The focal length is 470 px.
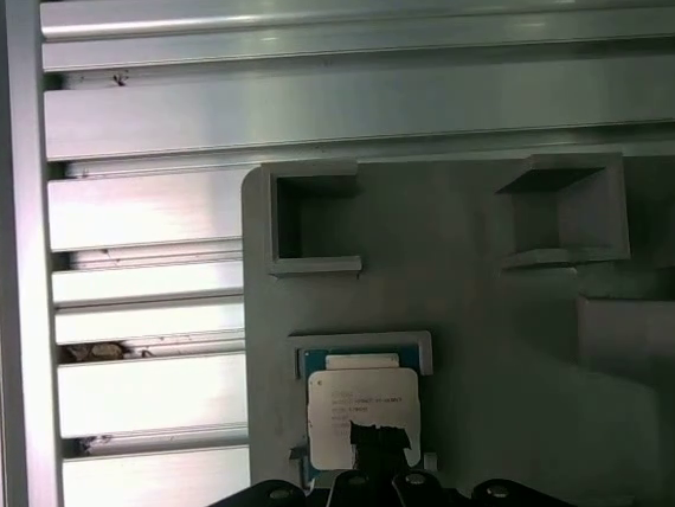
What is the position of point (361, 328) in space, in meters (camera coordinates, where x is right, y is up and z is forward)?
(0.010, -0.031, 0.195)

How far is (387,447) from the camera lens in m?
0.147

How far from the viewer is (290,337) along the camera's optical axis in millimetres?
184

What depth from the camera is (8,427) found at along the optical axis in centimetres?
19.8

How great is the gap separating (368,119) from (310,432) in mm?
134

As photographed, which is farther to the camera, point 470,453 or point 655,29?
point 655,29

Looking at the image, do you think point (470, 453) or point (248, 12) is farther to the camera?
point (248, 12)

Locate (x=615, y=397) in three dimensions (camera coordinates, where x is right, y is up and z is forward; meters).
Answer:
(0.119, -0.062, 0.194)

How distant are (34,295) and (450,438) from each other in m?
0.188

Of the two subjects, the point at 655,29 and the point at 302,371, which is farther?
the point at 655,29

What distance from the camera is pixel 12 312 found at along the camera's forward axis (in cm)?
20.2

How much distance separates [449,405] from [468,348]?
0.082 feet

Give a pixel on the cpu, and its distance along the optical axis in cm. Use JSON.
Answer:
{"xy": [357, 396], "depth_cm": 17.9}

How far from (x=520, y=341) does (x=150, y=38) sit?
0.685 ft

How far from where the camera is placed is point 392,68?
21.2 centimetres

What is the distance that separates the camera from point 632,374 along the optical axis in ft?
0.542

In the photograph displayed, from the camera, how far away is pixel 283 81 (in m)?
0.210

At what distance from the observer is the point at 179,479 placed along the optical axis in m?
0.197
